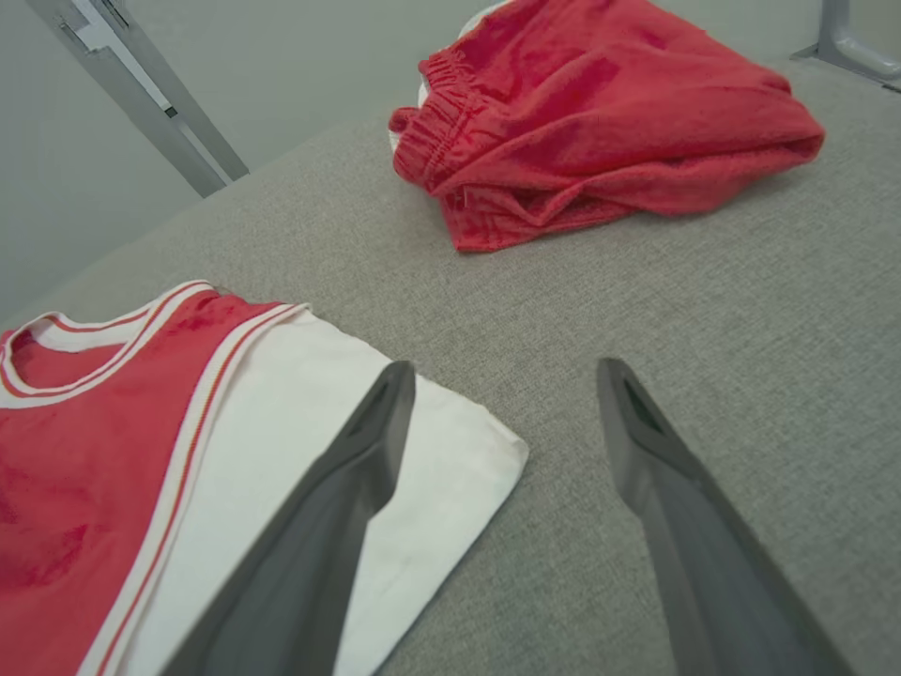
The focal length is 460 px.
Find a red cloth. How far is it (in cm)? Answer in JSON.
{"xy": [595, 118], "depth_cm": 17.1}
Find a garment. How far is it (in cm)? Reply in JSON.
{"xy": [107, 444], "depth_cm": 18.4}
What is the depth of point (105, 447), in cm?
18.3
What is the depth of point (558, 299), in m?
0.174
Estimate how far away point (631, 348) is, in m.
0.153
